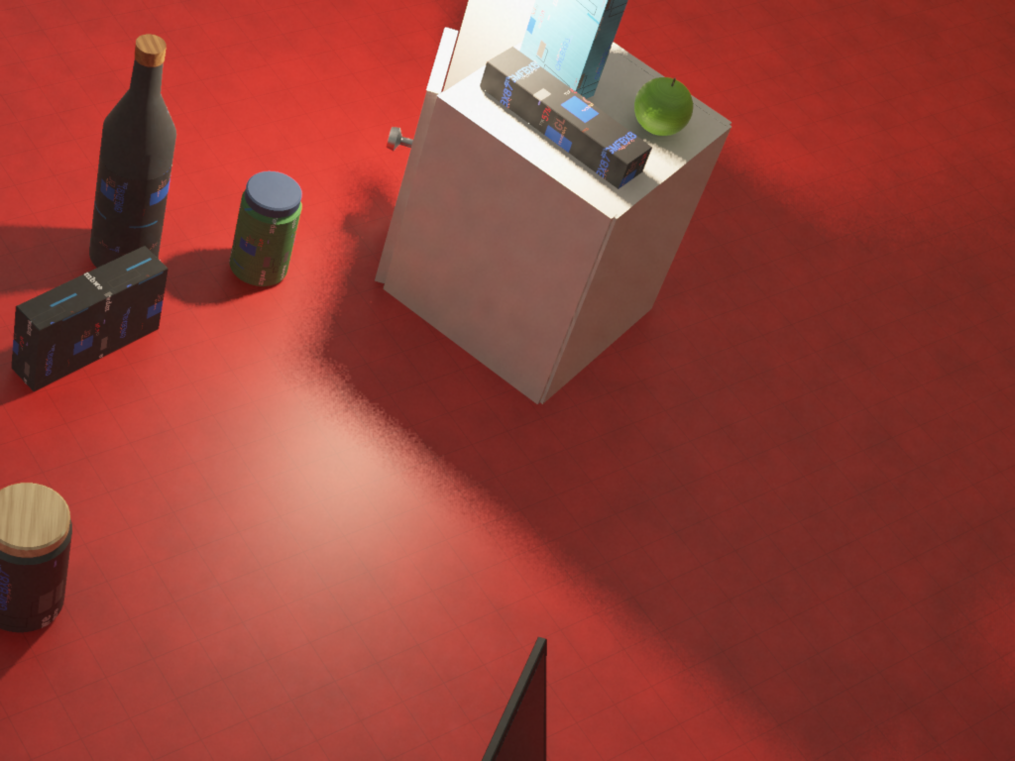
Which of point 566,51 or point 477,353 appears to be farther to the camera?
point 477,353

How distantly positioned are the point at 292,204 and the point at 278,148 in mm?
258

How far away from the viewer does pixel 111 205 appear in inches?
76.95

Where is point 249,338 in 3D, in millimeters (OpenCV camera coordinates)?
(-282, -46, 2019)

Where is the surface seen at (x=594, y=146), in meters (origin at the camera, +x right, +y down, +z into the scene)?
(0.088, -0.238, 1.870)

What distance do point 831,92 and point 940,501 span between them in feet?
2.355

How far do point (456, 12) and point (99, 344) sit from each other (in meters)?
0.811

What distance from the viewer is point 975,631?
6.551 feet

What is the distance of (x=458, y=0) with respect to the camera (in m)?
2.511

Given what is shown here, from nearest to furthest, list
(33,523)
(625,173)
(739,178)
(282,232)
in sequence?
1. (33,523)
2. (625,173)
3. (282,232)
4. (739,178)

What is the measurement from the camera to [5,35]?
2.244 metres

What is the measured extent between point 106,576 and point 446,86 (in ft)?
2.472

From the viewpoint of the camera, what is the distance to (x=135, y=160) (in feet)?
6.238

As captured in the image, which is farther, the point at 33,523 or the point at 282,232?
the point at 282,232

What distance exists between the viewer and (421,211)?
2011 millimetres

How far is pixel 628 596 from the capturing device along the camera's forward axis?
1914 mm

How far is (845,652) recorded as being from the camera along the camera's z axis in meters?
1.935
